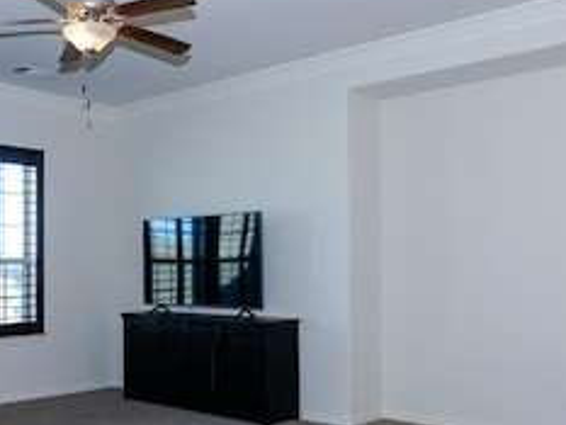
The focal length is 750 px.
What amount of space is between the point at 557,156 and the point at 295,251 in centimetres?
191

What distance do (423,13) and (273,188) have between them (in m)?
1.82

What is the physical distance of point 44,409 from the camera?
232 inches

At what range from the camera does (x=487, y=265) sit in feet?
18.9

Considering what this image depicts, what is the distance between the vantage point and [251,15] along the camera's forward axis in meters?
4.89

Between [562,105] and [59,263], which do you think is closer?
[562,105]

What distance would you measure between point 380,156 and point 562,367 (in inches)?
78.9

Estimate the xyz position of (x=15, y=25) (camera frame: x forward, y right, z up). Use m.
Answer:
(3.43, -1.27, 0.89)

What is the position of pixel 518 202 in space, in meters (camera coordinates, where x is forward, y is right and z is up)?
(5.64, 1.56, 0.05)

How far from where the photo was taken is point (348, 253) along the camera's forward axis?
5.80 metres

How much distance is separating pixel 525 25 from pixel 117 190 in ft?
12.8

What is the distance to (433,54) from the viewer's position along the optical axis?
216 inches

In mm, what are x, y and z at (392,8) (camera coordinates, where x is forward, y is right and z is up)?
(4967, 630, 1258)

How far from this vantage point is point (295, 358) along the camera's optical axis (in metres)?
5.93

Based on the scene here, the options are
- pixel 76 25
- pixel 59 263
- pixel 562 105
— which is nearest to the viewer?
pixel 76 25

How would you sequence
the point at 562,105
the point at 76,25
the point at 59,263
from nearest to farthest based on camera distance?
1. the point at 76,25
2. the point at 562,105
3. the point at 59,263

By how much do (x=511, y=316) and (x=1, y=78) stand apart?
4.34m

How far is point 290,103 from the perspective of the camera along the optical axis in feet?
20.3

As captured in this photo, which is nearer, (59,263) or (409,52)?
(409,52)

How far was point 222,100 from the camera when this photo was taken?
660 centimetres

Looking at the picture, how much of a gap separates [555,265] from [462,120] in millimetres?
1223

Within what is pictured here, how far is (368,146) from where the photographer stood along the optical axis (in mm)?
6101

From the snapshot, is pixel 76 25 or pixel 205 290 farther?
pixel 205 290
